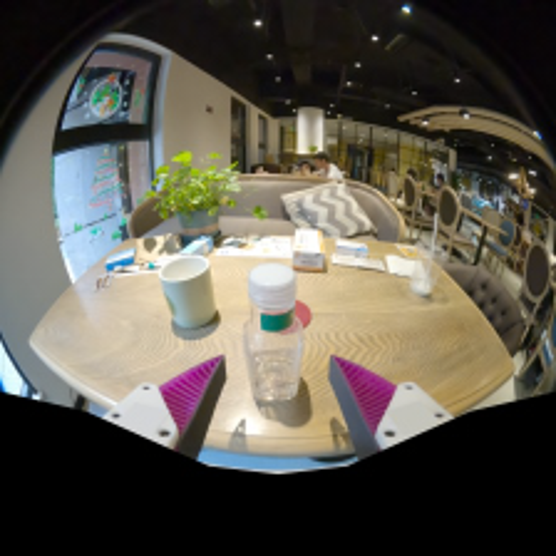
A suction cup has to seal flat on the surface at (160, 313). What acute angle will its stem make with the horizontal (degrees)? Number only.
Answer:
90
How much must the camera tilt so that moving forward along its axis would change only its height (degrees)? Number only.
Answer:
58
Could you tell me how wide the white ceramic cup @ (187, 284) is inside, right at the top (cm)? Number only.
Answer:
7.9
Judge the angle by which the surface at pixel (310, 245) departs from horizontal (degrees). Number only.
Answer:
1
